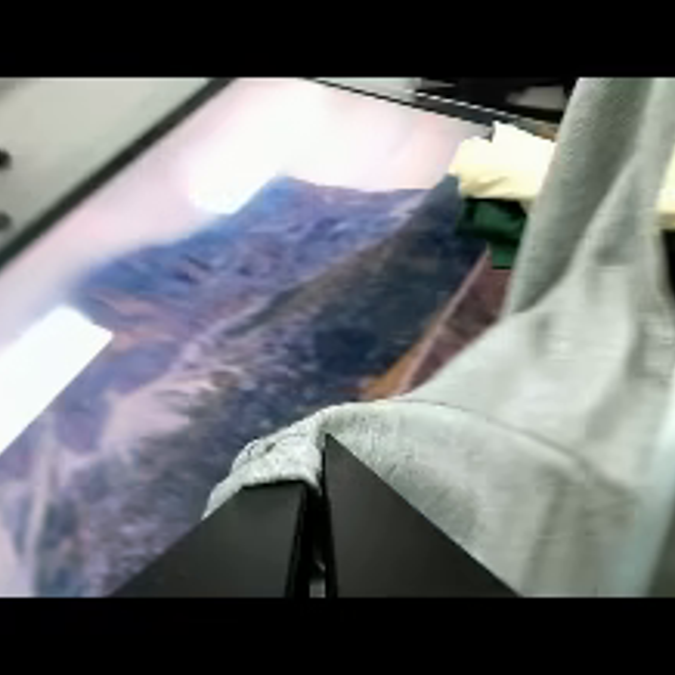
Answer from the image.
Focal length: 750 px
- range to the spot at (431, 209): 108.9 centimetres.
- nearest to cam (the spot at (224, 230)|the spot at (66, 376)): The spot at (66, 376).
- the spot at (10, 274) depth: 102.9 centimetres.
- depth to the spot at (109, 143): 123.9 centimetres.
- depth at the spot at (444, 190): 111.7 centimetres.
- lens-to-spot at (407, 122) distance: 125.5 centimetres.
